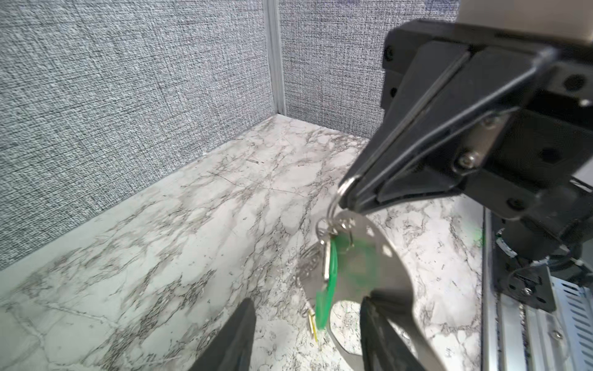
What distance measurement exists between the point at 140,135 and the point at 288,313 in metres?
0.530

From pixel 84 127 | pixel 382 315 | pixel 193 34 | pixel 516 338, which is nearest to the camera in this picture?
pixel 382 315

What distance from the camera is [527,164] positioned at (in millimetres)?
99

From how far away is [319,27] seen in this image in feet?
2.145

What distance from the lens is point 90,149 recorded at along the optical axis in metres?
0.447

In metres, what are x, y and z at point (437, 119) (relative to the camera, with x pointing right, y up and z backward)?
(0.051, 0.025, -0.080)

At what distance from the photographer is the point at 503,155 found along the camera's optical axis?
0.104 metres

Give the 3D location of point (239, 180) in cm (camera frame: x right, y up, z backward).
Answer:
(-16.8, 2.5, -53.4)

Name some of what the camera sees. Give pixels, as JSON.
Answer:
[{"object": "yellow-tagged key", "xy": [311, 322]}, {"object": "thin wire ring", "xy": [340, 192]}, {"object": "green tag", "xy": [332, 273]}]

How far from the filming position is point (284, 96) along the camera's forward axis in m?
0.860

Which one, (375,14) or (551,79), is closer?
(551,79)

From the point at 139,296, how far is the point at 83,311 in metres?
0.076

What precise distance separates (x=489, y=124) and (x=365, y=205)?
63 millimetres

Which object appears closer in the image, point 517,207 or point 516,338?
point 517,207

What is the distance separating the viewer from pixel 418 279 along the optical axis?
1.123 ft

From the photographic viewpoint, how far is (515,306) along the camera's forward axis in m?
0.308

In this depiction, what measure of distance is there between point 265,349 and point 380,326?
0.266 m

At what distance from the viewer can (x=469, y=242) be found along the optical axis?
39.2cm
